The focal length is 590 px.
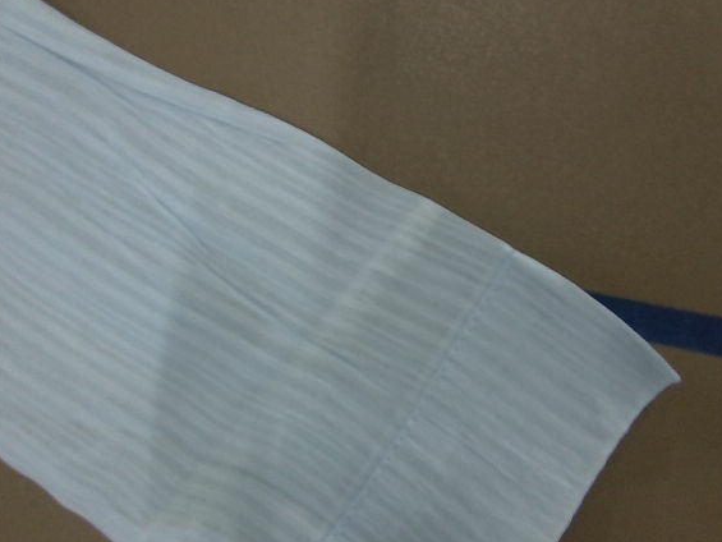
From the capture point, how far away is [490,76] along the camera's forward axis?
6.14 inches

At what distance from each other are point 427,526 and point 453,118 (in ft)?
0.357

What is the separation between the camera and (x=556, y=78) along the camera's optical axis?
0.155m

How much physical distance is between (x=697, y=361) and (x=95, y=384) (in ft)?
0.529

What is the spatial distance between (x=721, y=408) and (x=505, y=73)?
10.3 cm

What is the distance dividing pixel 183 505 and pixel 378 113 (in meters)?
0.119

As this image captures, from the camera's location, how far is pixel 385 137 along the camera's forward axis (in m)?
0.158

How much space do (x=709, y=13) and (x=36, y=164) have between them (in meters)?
0.186

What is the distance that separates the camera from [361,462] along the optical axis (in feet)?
0.524

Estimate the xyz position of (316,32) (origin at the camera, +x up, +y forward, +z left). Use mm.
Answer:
(65, 159, 12)

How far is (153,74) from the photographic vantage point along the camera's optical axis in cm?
16.2

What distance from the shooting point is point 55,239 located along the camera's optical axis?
0.165 m

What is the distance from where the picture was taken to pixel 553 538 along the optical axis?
15.6 centimetres

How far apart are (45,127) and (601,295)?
0.159 metres

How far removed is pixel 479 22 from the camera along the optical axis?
156 millimetres

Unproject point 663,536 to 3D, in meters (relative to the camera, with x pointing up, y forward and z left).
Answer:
(-0.069, 0.154, -0.078)

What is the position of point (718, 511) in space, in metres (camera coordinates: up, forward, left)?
(-0.062, 0.153, -0.092)

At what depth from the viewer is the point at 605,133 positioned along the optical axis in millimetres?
154
